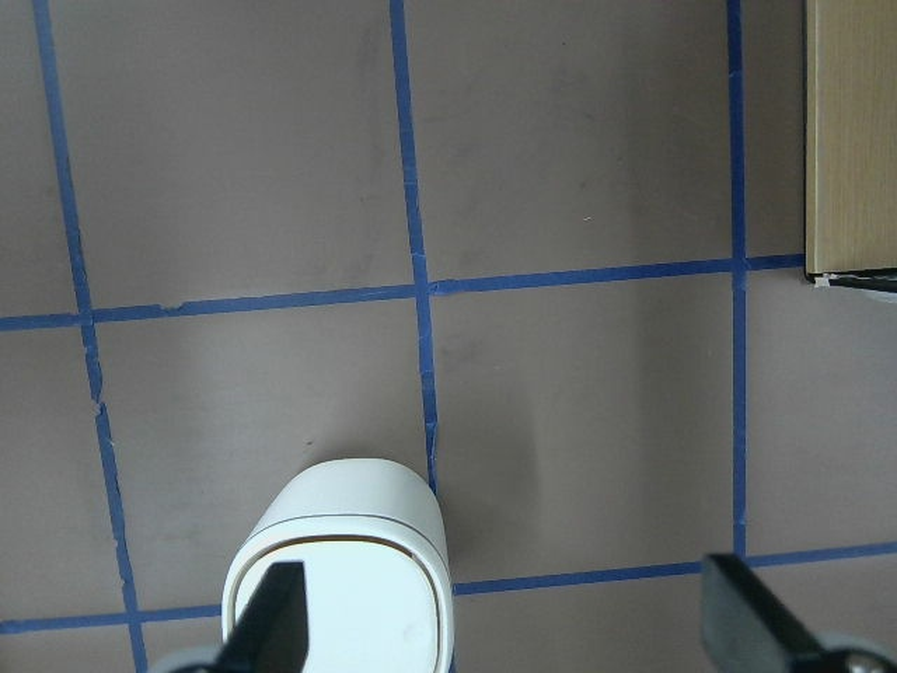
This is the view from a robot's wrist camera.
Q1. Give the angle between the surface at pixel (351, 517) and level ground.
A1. 89 deg

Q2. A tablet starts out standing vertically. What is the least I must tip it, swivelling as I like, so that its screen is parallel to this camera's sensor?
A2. 81 deg

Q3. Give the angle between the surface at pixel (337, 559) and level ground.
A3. 2 deg

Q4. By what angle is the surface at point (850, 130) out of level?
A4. 5 deg

